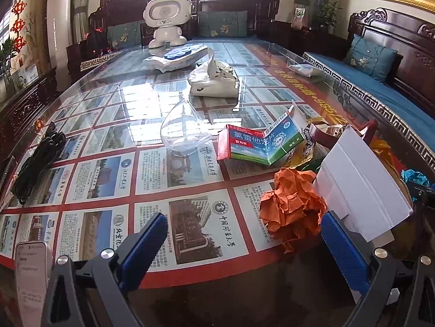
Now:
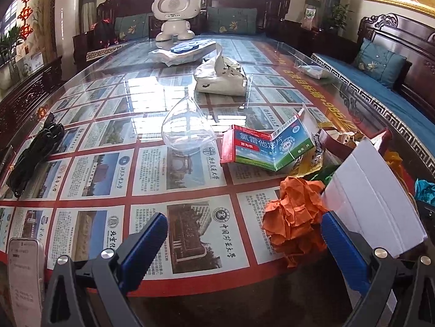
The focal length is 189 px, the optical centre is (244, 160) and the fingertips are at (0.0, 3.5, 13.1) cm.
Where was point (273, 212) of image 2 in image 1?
[268, 201]
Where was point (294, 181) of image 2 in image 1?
[286, 172]
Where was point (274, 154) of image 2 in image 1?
[268, 150]
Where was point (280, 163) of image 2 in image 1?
[273, 157]
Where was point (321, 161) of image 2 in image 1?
[312, 153]
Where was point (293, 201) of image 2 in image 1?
[286, 190]
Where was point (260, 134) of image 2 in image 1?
[253, 132]
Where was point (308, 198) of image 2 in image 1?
[300, 186]
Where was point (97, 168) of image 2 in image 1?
[100, 171]
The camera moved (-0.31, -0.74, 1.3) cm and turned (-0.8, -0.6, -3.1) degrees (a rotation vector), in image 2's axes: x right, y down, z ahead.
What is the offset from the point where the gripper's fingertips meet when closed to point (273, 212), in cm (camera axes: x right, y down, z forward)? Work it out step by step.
Same point in image 1: (268, 201)
Lens distortion: too large to triangulate
Estimated depth: about 13.8 cm
Right of the camera = (x - centre x) * depth / focal length = (273 - 244) * 13.8 / 189 = 2.1 cm
Down from the camera = (y - centre y) * depth / focal length = (212 - 160) * 13.8 / 189 = 3.8 cm
From the fingertips = (right, down, depth) - fingertips = (2.1, 3.8, 13.8) - (0.0, 3.5, 13.1) = (2.1, 0.3, 0.7) cm
Between the fingers? maybe
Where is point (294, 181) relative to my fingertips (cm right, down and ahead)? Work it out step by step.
Same point in image 1: (286, 172)
Lens distortion: small
Without the rotation = (286, 172) rotated by (0.8, 0.6, 3.1) degrees = (287, 172)
Disparity in y = 172 - 181 = -9 px, too small to triangulate
Estimated depth: about 14.4 cm
Right of the camera = (x - centre x) * depth / focal length = (294 - 244) * 14.4 / 189 = 3.8 cm
Down from the camera = (y - centre y) * depth / focal length = (181 - 160) * 14.4 / 189 = 1.6 cm
From the fingertips = (right, down, depth) - fingertips = (3.8, 1.6, 14.4) - (0.0, 3.5, 13.1) = (3.8, -1.9, 1.3) cm
Between the fingers? no
